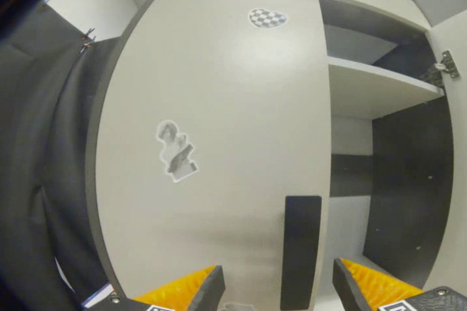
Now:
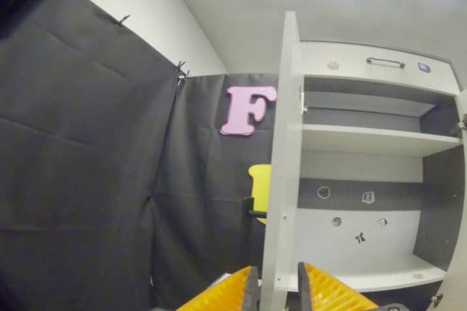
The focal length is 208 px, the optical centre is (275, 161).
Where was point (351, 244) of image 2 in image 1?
hidden
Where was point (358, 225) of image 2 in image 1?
hidden
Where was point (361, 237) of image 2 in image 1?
hidden
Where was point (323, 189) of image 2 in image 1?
hidden
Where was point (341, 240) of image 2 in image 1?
hidden
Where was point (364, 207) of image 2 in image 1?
hidden
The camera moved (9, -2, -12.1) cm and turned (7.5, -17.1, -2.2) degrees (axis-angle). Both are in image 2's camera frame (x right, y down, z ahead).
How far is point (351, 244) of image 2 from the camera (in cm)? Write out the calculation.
Match in image 1: hidden, so can't triangulate
Depth by eye ~ 70.4 cm
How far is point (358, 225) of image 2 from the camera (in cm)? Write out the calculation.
Match in image 1: hidden, so can't triangulate
Depth by eye ~ 71.6 cm
